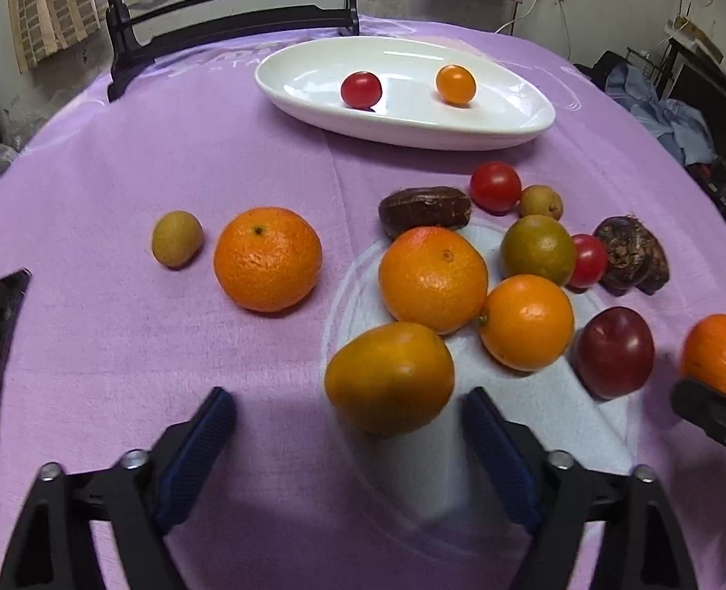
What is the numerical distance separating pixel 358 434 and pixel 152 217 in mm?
165

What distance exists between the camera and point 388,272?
12.1 cm

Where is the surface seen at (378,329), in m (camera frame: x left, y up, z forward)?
(-0.005, -0.011, 0.103)

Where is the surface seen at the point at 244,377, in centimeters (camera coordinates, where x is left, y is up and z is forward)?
(4.5, -3.2, 11.9)

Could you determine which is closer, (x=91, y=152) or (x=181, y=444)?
(x=181, y=444)

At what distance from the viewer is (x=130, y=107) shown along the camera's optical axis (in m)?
0.258

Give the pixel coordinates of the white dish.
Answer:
(525,125)

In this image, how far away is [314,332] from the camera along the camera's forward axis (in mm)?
132

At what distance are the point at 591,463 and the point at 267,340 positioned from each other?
0.148m

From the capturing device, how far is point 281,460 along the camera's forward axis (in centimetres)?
10.3

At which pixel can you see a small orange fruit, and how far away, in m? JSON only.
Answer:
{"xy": [455, 85], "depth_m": 0.231}

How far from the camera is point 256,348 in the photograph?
0.127 metres

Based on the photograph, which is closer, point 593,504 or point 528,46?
point 593,504

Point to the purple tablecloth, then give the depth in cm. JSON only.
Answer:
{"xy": [136, 155], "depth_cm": 20.2}

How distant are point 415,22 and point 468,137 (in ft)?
1.575

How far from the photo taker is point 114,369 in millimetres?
114

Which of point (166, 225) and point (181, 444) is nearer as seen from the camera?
point (181, 444)

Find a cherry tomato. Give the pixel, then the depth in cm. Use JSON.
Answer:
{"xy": [362, 90], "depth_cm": 20.9}

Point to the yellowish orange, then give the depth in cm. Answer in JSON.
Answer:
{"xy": [389, 377], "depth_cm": 9.2}

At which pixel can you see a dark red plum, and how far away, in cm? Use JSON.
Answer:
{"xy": [616, 352], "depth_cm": 10.5}

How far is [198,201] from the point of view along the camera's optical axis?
17.2 centimetres

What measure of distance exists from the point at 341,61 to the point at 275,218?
10.68 inches

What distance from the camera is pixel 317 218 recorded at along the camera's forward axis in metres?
0.167
